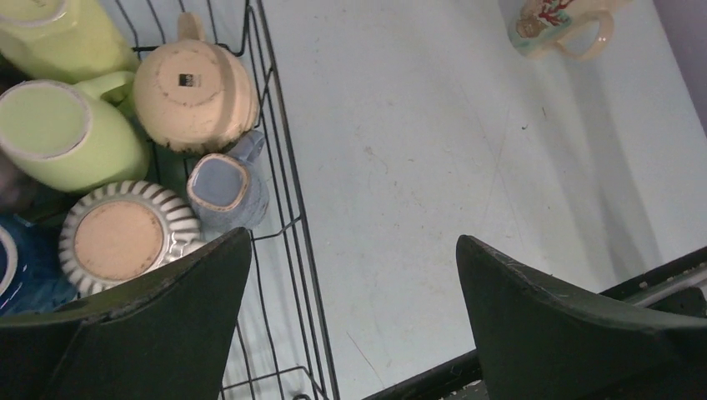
Moving forward 10 cm along where it's aimed, does the hand stay short of the tan cup at column 195, row 95? Return a boolean.
True

How far sideways must you move the gripper to be aligned with the tan cup at column 195, row 95? Measure in centimeters. No need to be exact. Number only. Positive means right.
-12

Which way should I jog the tool to line it up with the green cup at column 69, row 139, left or right?
left

Does the grey-blue cup at column 227, row 187 lie on the left-hand or right-hand side of the gripper?
left

